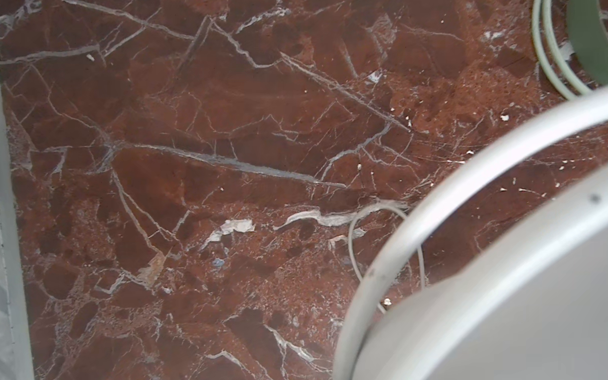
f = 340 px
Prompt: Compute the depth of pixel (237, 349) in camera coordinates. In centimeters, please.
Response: 32.0 centimeters, roughly.

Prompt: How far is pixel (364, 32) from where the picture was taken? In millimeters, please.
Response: The depth is 326 millimeters.

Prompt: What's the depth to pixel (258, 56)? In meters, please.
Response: It's 0.343 meters away.

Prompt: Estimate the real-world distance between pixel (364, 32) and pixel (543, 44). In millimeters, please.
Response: About 164 millimeters, straight-line.

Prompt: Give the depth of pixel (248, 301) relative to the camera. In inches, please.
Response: About 12.7 inches.

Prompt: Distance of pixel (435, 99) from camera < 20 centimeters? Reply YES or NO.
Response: NO

